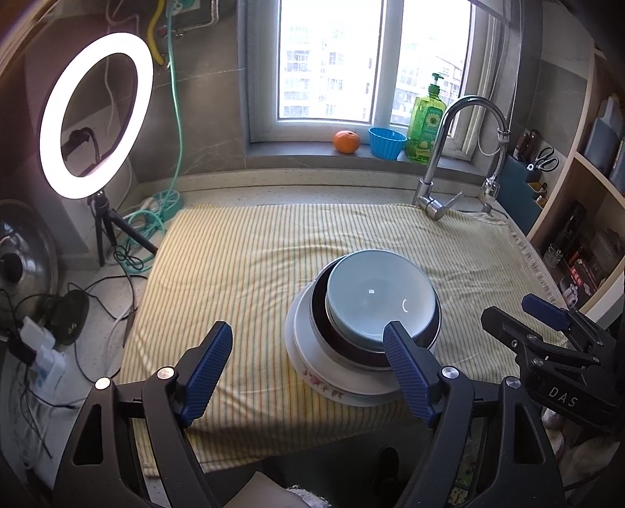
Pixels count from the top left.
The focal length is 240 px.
[request] I want to know how far point 348,188 is from the camera. I need it in millimeters. A rough figure will do. Just the number.
[reply] 645
[request] Next, the distance between point 508,192 and point 303,298. I need it in millimeters. A rough figure will do. Just the number.
[reply] 769
[request] From the camera's point of view, which is nearer: point 508,192 or point 111,175?
[reply] point 111,175
[request] Estimate how far point 229,410 lies from point 263,442 in the physical scene. I need it in millimeters. A rough figure will do. Just the number.
[reply] 68
[request] Which is nearer in depth, point 162,387 or point 229,410?
[reply] point 162,387
[request] Quick check: how far is point 111,175 from point 162,387? I need it in millimeters. A rough figure will do. Just the number.
[reply] 419
[request] Depth to point 303,298, please. I need it in millimeters. A rough figure will do. Just the number.
[reply] 301
[request] What's the camera depth reading for point 263,442? I need it in millimeters. A rough figure will do. Just the number.
[reply] 246
